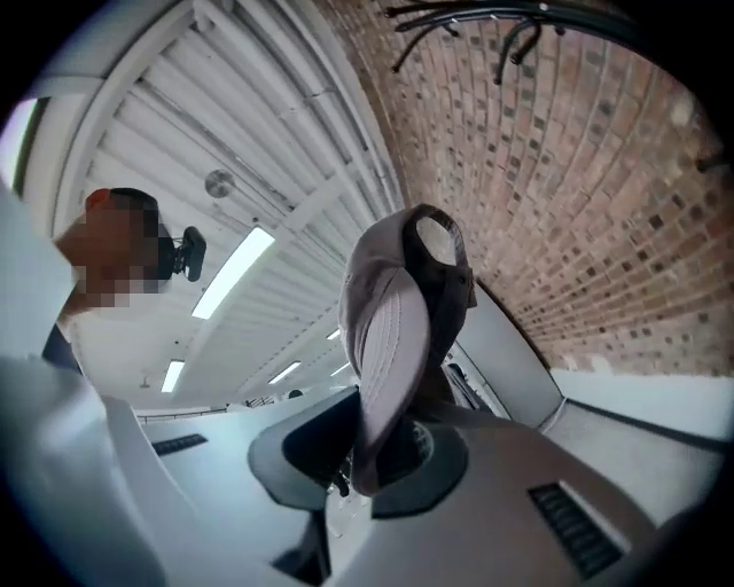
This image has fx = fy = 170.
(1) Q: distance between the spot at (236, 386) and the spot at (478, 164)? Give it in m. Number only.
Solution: 5.9
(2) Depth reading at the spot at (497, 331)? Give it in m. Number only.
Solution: 1.3
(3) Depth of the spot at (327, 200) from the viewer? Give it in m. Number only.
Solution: 1.6
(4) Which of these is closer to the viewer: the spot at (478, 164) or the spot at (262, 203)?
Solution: spot at (478, 164)
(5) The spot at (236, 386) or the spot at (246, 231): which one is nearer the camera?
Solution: spot at (246, 231)
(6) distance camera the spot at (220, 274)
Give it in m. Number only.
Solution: 1.3
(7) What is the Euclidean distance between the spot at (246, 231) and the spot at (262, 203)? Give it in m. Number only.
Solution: 0.3
